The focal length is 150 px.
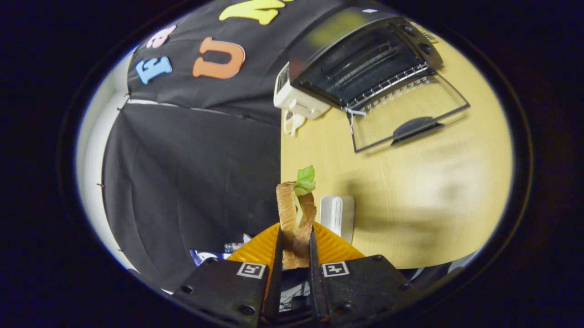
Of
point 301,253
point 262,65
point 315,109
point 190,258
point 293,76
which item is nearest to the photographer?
point 301,253

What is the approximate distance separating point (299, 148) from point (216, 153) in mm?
581

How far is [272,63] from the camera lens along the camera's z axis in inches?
20.82

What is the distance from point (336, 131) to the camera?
390 mm

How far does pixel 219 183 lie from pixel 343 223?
2.633ft

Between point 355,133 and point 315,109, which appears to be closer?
point 355,133

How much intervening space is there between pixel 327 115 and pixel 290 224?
0.409m

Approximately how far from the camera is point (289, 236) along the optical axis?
11.8cm

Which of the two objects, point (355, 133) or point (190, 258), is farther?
point (190, 258)

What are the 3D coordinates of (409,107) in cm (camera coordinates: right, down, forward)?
(22.8, -14.5, 20.9)

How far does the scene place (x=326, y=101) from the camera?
0.289m

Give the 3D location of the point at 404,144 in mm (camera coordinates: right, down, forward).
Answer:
(204, -56, 225)

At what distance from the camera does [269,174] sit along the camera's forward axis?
0.979 m

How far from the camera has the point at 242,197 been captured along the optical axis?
2.957ft

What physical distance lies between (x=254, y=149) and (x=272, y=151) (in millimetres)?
124

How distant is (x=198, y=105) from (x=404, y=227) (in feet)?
3.843

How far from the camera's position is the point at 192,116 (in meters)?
0.739

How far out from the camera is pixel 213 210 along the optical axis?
2.672 ft

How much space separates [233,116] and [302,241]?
0.974 m

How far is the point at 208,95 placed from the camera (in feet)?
2.255

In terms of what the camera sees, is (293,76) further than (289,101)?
No

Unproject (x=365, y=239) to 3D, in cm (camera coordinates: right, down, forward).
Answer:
(14.6, 16.7, 25.7)

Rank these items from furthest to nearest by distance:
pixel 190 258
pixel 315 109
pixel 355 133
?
pixel 190 258
pixel 315 109
pixel 355 133
